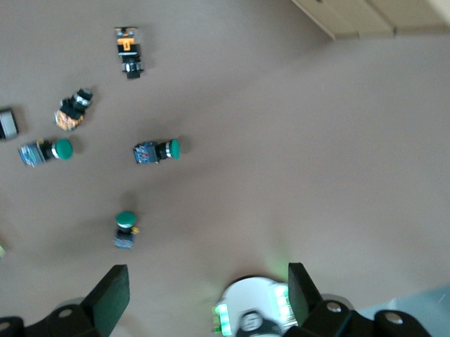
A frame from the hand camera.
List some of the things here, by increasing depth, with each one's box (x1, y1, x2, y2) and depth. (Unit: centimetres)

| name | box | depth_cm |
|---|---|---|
| beige wooden box | [292, 0, 450, 39] | 38.1 |
| small toy robot | [115, 27, 144, 79] | 42.2 |
| small toy robot | [54, 88, 93, 131] | 46.0 |
| small toy robot | [0, 108, 19, 140] | 46.7 |
| small toy robot | [18, 139, 73, 167] | 48.1 |
| small toy robot | [134, 139, 180, 164] | 50.0 |
| small toy robot | [114, 211, 139, 249] | 57.2 |

